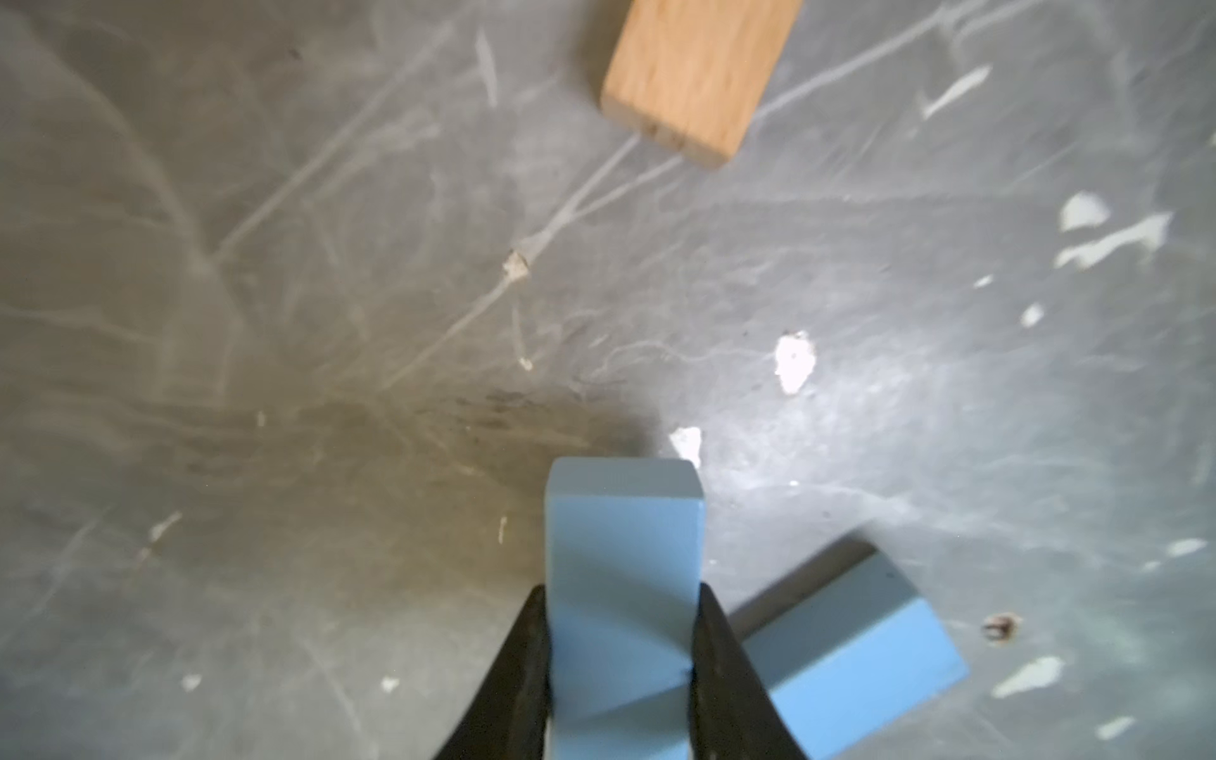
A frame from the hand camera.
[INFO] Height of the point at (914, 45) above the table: 0 cm
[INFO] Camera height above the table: 9 cm
